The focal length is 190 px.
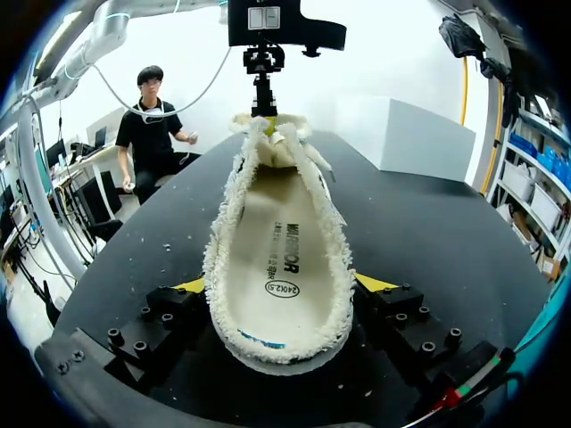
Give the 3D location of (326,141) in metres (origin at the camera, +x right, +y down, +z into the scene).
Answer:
(0.116, -0.198, 0.500)

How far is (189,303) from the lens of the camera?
6.9cm

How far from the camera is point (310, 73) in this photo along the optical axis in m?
1.08

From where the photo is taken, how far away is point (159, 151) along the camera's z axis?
106.4 centimetres

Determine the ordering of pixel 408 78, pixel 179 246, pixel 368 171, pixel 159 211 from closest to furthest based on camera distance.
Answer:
pixel 179 246
pixel 159 211
pixel 368 171
pixel 408 78

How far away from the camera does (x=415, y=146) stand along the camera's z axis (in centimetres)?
29.5

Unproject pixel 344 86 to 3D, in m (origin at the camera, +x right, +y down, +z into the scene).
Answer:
(0.429, -0.896, 1.094)

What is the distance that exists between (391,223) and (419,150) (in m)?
0.24

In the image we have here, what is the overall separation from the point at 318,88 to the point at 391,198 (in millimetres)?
1253

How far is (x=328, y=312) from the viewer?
75 mm

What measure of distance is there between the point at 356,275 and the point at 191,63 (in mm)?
1886

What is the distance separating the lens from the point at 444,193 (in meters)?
0.26

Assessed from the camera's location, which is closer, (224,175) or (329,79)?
(224,175)

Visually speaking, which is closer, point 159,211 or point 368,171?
point 159,211

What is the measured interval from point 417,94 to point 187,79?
6.406 feet

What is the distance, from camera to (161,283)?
11.6 cm

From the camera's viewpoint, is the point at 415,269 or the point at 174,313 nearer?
the point at 174,313

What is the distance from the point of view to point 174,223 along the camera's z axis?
180 mm

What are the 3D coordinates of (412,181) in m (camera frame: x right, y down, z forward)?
(0.235, -0.055, 0.288)

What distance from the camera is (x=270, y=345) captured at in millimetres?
60

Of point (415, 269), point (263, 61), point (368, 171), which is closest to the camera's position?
point (415, 269)

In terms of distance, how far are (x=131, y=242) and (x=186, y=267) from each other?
8.8 centimetres

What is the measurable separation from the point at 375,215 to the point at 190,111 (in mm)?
1798
